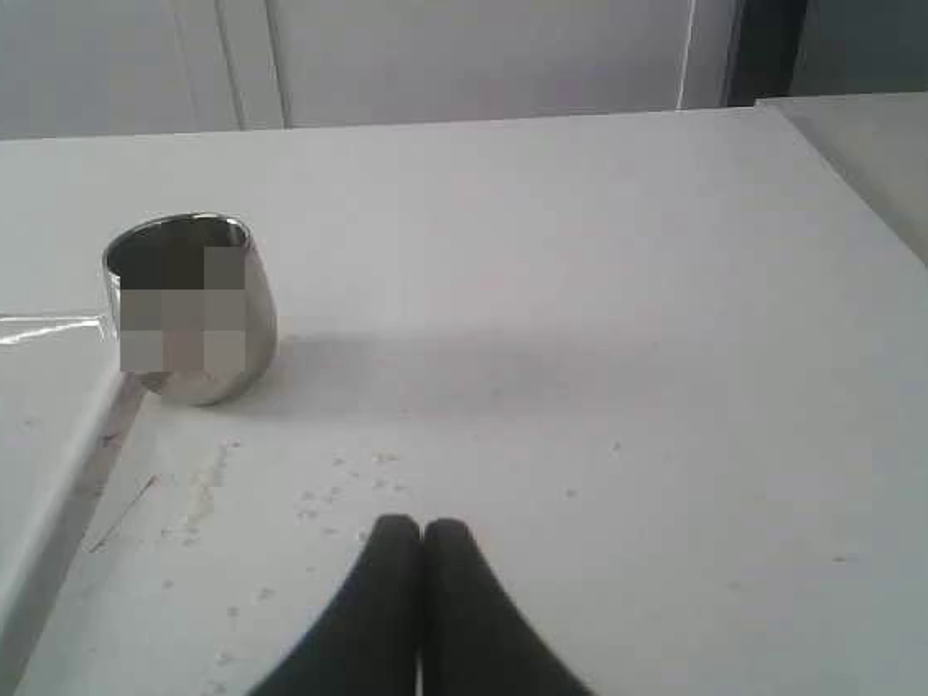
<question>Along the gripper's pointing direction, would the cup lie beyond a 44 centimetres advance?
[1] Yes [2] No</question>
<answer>2</answer>
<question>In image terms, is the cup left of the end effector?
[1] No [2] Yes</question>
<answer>2</answer>
